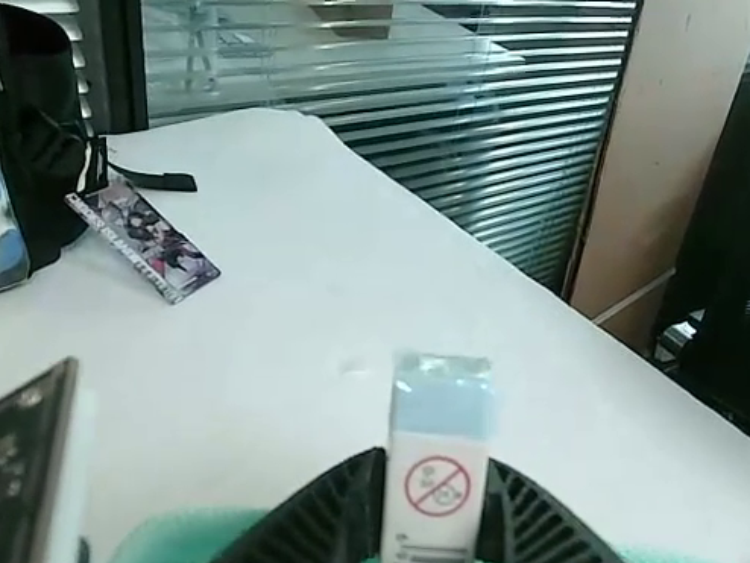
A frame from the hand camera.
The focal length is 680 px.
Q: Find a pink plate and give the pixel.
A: not in this picture
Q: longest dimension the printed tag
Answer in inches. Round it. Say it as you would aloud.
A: three inches
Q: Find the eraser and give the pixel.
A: x=436, y=456
